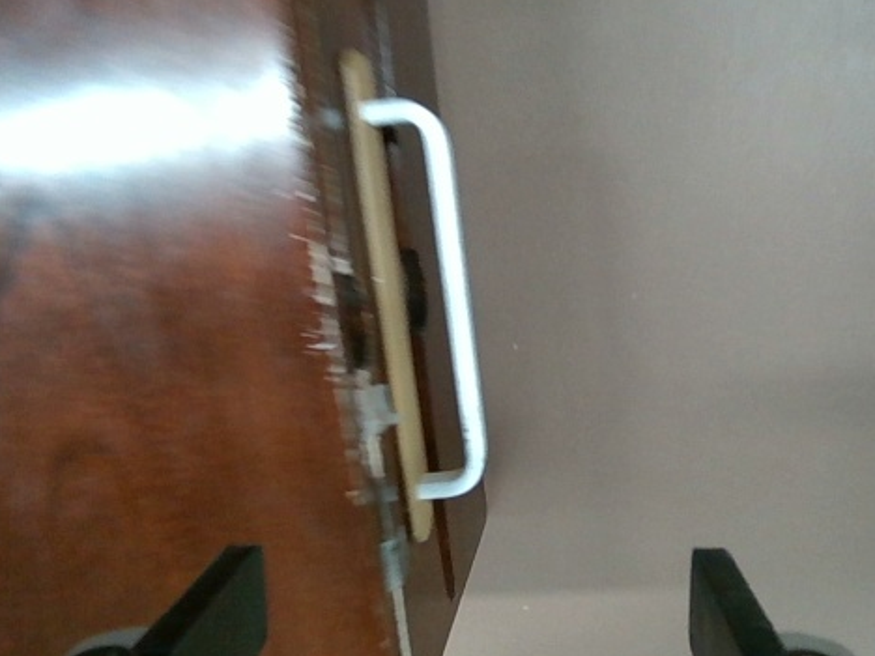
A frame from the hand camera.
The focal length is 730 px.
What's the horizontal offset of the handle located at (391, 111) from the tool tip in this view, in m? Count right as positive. -0.041
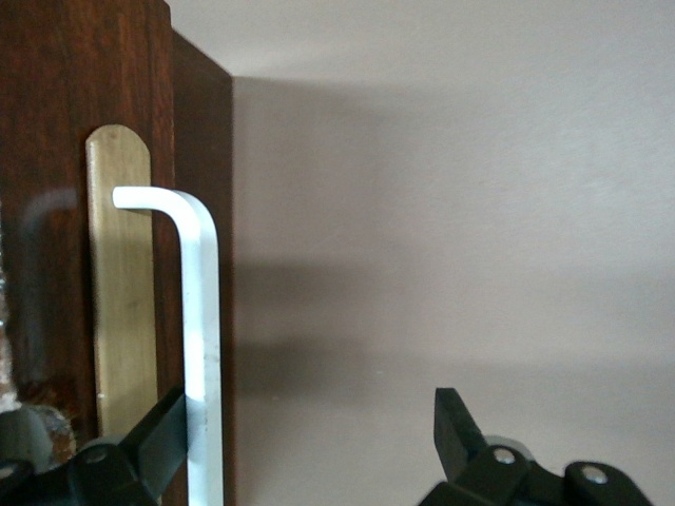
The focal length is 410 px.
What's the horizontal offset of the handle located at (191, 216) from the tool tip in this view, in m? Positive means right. -0.038
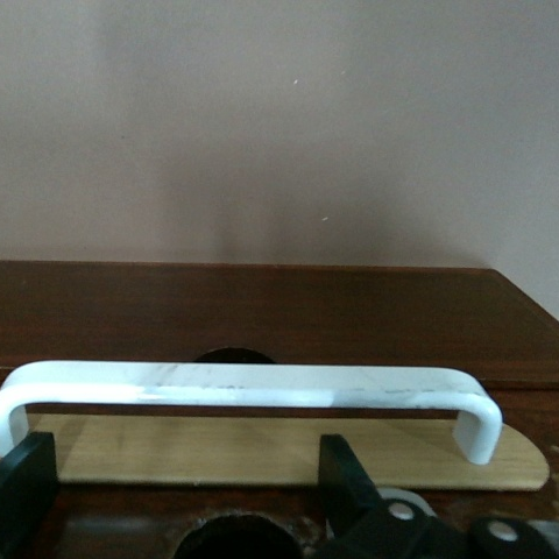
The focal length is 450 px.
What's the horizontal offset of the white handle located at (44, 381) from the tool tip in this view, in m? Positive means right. -0.042
